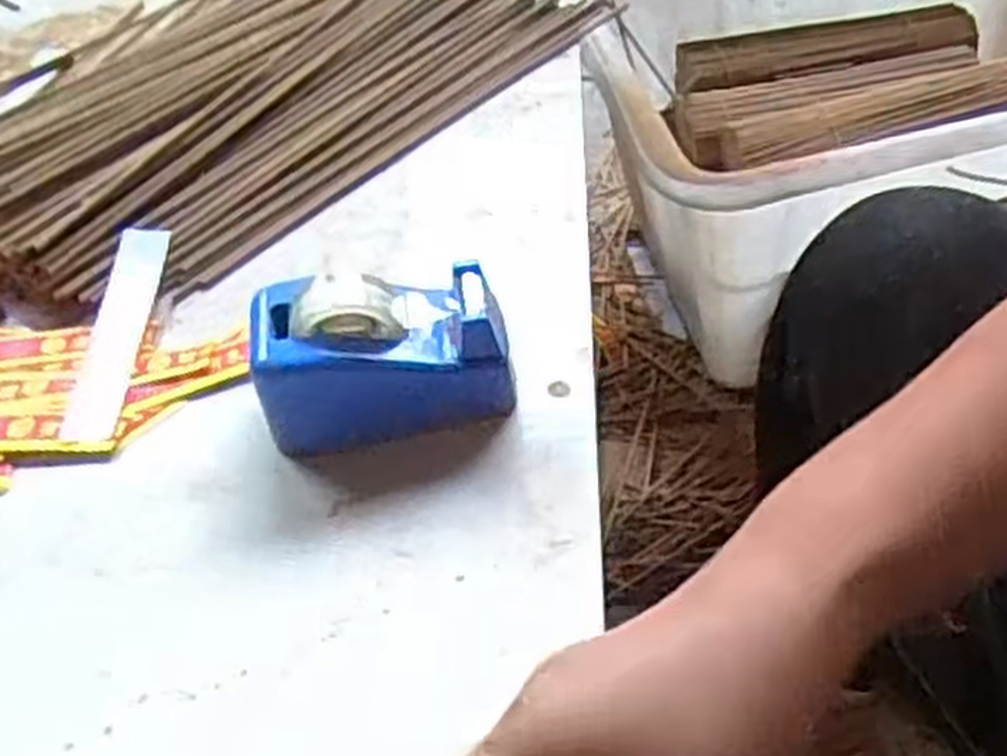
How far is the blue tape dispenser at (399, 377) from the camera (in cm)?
45.2
